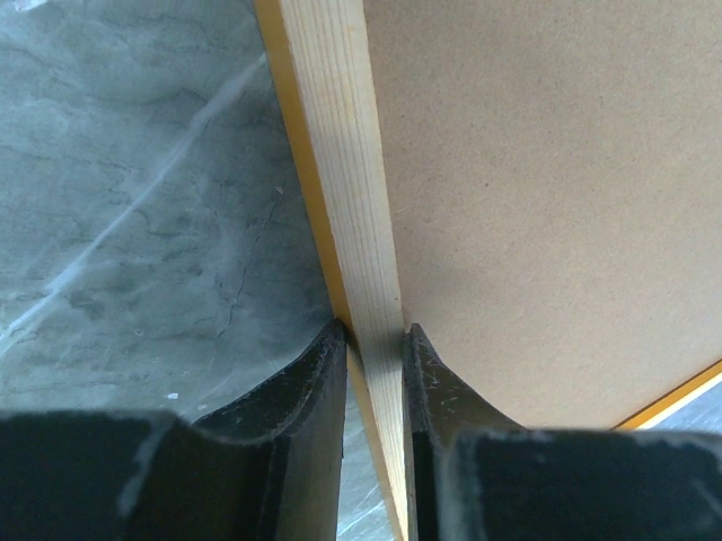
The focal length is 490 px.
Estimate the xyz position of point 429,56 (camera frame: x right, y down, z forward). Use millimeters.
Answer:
(15, -47, 105)

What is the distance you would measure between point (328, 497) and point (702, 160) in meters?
0.175

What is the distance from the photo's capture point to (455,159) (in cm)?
12.4

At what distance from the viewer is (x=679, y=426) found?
1.384ft

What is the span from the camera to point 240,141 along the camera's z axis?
4.28 inches

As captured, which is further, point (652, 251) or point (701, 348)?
point (701, 348)

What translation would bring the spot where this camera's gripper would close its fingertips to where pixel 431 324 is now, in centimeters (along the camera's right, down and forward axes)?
(1.8, -0.1, 0.9)

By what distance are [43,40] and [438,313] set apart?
0.118 metres

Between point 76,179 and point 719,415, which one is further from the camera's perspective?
point 719,415

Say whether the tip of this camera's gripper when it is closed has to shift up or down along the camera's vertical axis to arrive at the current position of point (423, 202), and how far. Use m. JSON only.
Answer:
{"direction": "up", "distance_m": 0.036}

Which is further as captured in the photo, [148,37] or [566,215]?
[566,215]

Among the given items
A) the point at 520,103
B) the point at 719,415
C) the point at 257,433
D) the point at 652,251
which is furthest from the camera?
the point at 719,415

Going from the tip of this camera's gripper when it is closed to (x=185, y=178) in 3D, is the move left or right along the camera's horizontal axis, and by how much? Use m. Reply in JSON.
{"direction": "left", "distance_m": 0.043}

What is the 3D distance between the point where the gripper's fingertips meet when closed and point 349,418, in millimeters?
53

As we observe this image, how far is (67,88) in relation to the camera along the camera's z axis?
9.0 centimetres

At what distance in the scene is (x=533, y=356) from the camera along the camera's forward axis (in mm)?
200

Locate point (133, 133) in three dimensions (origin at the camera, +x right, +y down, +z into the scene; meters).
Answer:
(-0.044, -0.027, 0.099)

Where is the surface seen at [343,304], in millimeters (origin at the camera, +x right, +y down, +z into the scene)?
(-4, 10, 136)

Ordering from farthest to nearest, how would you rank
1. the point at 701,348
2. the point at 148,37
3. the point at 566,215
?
the point at 701,348, the point at 566,215, the point at 148,37

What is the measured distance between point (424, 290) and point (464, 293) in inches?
0.66

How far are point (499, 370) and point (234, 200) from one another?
129 millimetres

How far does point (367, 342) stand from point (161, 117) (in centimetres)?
7.8

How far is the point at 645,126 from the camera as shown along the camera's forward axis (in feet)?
0.481

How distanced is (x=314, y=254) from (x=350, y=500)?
142mm

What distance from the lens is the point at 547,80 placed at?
12.1 centimetres

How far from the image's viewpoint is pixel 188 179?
0.356 ft

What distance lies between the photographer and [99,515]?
0.033m
